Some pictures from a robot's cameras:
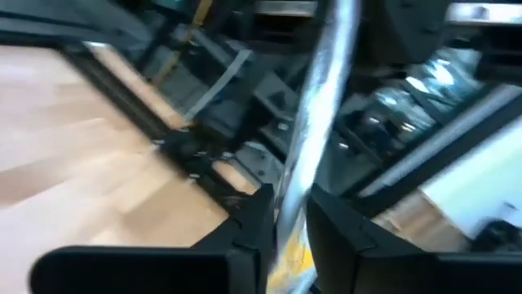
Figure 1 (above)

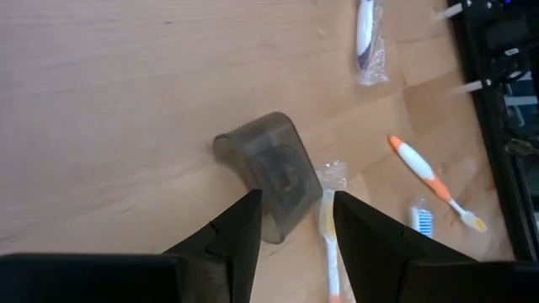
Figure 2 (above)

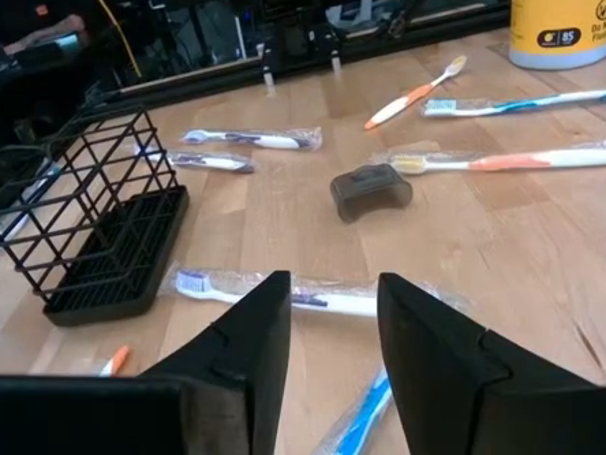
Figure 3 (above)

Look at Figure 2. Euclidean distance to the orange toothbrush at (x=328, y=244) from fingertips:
3 inches
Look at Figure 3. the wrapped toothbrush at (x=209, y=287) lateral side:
left
